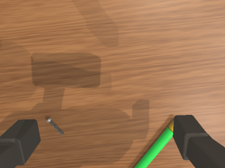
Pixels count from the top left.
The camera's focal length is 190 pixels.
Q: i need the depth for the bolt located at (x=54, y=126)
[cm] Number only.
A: 17.9
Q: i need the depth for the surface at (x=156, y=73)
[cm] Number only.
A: 16.2
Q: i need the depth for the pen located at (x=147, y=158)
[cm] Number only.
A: 18.0
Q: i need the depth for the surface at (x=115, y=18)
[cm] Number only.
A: 15.1
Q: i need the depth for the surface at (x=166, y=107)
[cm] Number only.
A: 17.2
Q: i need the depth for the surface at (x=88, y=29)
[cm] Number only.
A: 15.4
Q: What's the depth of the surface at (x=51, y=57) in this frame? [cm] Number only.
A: 16.3
